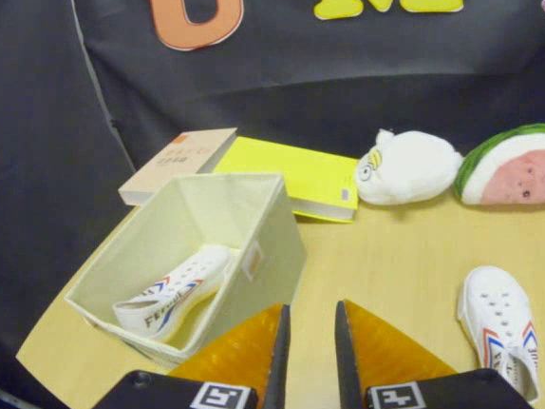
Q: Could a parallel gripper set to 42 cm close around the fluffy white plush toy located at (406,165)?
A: Yes.
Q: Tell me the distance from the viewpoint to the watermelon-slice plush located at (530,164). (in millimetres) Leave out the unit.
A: 410
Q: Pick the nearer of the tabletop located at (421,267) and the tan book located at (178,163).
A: tabletop
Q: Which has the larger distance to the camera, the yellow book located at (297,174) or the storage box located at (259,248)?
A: yellow book
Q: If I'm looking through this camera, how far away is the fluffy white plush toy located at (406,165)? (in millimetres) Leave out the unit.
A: 492
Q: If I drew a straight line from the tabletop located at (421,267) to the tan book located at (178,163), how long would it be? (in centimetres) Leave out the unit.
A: 49.2
